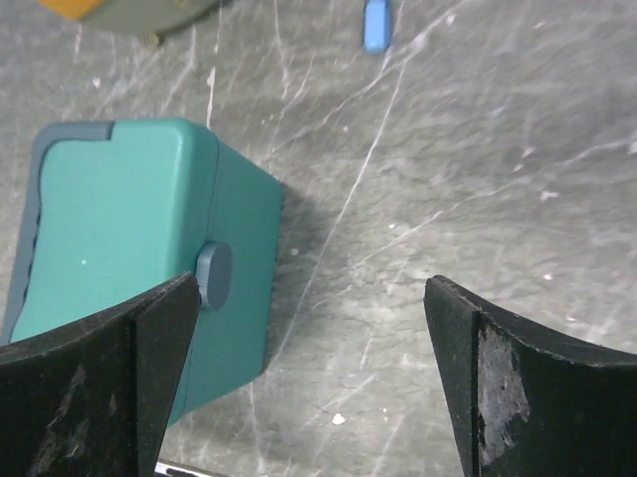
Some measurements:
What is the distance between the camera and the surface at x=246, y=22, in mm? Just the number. 442
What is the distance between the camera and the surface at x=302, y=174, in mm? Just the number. 395
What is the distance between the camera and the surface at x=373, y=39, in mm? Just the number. 376
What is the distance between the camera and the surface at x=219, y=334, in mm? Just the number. 300
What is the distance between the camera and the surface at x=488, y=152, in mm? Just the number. 341
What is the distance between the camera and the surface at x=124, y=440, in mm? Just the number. 77
